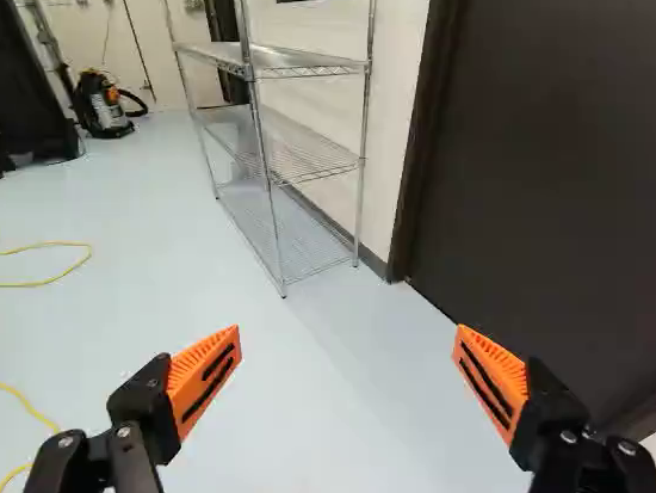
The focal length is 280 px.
Between the vacuum cleaner at column 103, row 104 and the door at column 557, row 185, the greater distance from the camera belongs to the vacuum cleaner.
The distance from the door at column 557, row 185 to the vacuum cleaner at column 103, row 104 is 401.2 centimetres.
By my estimate, pixel column 441, row 291 is 116.4 centimetres from the camera.
Along the camera's viewing axis, pixel column 419, row 74 is 84.1 centimetres out.
Pixel column 441, row 291 and pixel column 590, row 153 sit about 68.0 centimetres from each other.
